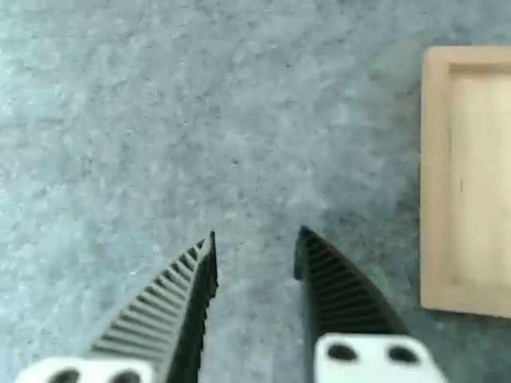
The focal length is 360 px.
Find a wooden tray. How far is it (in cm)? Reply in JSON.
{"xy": [465, 167], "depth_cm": 15.9}
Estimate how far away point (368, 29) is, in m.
0.187
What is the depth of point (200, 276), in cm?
10.2
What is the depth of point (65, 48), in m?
0.217
